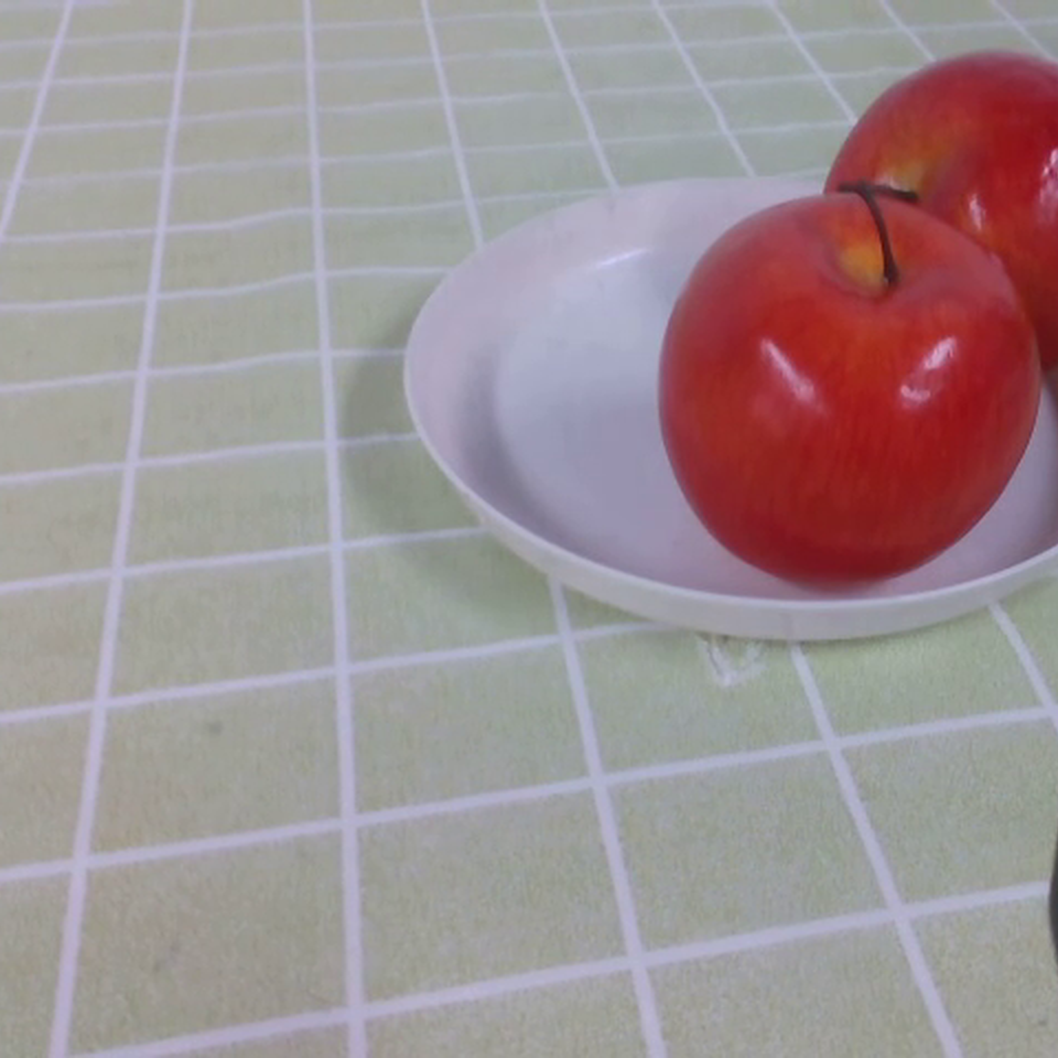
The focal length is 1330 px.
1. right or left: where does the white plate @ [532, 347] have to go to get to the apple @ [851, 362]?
right
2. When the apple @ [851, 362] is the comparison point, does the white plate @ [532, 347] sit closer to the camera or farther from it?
farther
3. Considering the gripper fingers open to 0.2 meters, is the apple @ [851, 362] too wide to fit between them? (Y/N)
N
